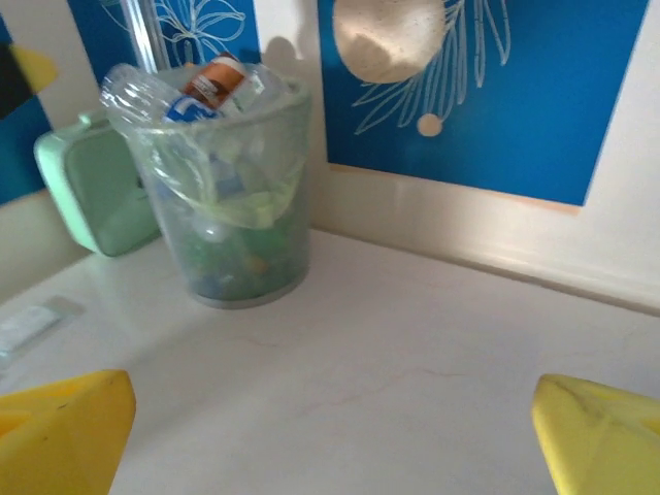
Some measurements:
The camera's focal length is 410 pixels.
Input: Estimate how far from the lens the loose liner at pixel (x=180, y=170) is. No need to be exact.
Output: ~0.49 meters
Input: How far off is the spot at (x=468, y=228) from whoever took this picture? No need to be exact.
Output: ~0.66 meters
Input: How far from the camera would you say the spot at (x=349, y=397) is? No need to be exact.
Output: ~0.47 meters
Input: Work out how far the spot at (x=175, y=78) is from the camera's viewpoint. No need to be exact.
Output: ~0.63 meters
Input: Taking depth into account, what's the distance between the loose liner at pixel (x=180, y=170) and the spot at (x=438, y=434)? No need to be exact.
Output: ~0.42 meters
